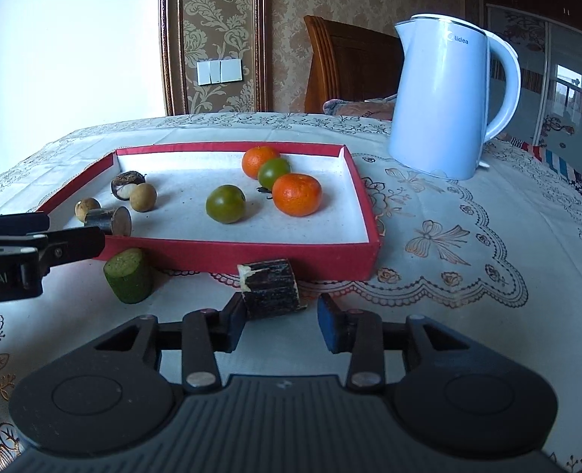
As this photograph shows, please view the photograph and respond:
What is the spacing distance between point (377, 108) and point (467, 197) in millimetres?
920

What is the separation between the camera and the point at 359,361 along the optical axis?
0.065 meters

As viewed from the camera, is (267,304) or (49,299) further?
(49,299)

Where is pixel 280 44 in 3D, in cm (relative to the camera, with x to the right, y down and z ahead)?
(-4.1, -82.1, 100.2)

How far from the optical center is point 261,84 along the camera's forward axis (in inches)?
39.89

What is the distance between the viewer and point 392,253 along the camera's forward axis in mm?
216

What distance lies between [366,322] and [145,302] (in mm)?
150

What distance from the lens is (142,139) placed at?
1.564 ft

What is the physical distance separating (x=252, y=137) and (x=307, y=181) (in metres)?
0.254

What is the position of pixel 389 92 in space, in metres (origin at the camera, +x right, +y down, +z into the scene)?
(0.550, -0.790, 1.340)

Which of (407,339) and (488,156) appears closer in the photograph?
(407,339)

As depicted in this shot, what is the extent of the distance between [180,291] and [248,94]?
102.0 cm

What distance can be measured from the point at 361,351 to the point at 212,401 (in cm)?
4.0

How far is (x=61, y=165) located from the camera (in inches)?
15.62

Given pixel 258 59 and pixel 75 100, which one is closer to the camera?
pixel 75 100

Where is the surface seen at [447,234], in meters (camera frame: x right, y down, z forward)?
(0.148, -0.001, 0.236)

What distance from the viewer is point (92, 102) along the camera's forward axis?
72.5 centimetres

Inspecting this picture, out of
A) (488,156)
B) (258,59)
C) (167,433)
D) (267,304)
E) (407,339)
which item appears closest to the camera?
(167,433)

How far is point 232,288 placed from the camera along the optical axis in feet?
0.606

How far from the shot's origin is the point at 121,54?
26.80 inches

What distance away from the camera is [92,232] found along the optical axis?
5.18 inches

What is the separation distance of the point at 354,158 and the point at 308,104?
949 millimetres

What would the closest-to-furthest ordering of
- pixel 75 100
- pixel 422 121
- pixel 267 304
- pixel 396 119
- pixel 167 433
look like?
1. pixel 167 433
2. pixel 267 304
3. pixel 422 121
4. pixel 396 119
5. pixel 75 100
